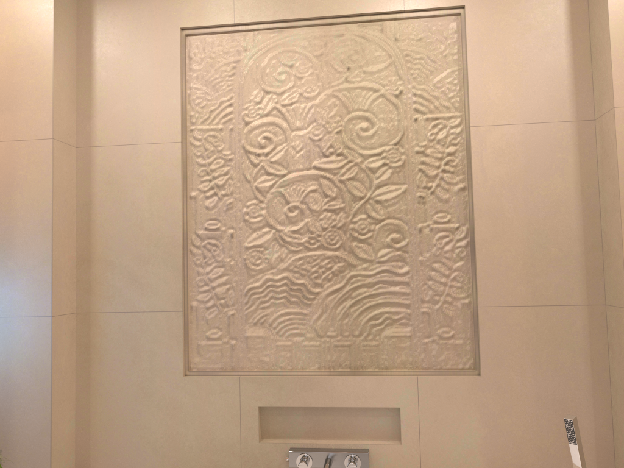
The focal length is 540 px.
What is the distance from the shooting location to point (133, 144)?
6.81 ft

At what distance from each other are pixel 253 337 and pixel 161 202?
618mm

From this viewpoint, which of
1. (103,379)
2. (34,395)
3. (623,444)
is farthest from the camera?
(103,379)

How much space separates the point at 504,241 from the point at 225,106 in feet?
3.74

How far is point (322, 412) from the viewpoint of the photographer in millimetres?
1971

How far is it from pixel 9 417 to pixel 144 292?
62 centimetres

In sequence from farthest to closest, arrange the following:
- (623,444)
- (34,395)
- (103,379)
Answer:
(103,379)
(34,395)
(623,444)

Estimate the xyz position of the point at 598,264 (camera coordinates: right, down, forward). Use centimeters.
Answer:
(98, 10, 185)

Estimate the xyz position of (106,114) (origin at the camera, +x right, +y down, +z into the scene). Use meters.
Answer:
(-0.80, -0.46, 2.10)

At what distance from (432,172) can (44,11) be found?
154 cm

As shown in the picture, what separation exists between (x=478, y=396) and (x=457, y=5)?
1394 mm

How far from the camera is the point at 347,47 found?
203cm

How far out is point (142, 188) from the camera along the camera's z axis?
2062 mm

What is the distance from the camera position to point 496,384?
6.12 feet

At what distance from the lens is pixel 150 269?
6.69ft

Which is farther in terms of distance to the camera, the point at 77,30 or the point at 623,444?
the point at 77,30

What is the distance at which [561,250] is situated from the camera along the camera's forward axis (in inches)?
73.6

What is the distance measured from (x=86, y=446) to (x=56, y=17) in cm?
160

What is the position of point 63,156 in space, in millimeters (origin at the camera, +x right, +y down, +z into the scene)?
(-927, -287, 2012)

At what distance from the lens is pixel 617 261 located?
1.74 meters

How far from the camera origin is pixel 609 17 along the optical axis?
5.74 ft

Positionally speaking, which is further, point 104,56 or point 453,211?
point 104,56
